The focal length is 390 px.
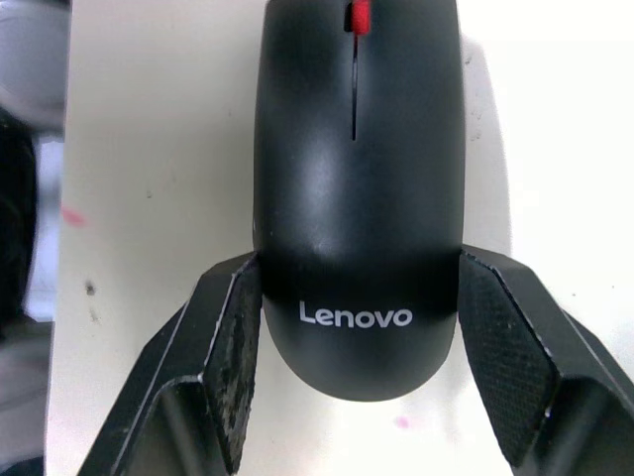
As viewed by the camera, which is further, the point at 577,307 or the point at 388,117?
the point at 577,307

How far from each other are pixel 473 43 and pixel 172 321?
0.123 m

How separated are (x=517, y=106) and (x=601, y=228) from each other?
4.8 cm

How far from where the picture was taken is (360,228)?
83mm

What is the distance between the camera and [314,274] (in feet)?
0.280

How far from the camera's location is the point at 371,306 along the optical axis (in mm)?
84

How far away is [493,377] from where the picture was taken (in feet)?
0.241

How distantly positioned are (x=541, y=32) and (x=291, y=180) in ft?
0.327

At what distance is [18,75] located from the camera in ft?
0.807

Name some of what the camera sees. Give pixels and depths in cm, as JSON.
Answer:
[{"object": "black mouse cover", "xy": [358, 198], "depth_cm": 8.3}]

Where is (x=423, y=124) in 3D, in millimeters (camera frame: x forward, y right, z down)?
(87, 25, -25)

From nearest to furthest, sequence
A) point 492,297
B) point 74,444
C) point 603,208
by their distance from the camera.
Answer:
point 492,297 < point 603,208 < point 74,444

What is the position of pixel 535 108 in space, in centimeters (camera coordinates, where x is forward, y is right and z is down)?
(12.1, 7.2, -4.1)

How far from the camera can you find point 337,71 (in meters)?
0.085

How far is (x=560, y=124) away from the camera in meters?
0.120

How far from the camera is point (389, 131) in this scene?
0.277 feet

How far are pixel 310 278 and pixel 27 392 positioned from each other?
0.282 m

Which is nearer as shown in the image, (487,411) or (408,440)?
(487,411)
